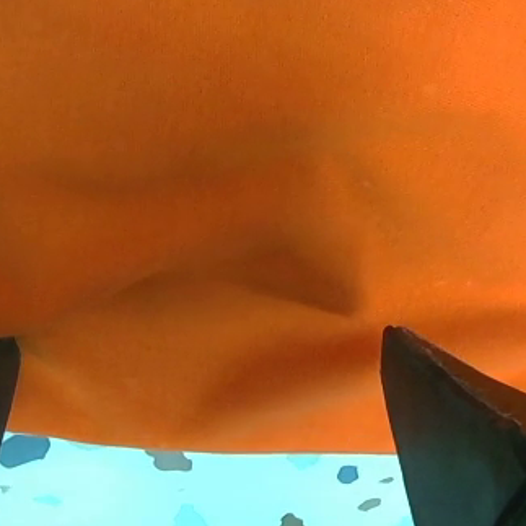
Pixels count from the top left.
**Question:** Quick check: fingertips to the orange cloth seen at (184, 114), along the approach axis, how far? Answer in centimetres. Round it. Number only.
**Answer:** 2

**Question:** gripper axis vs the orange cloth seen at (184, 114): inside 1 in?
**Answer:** Nope

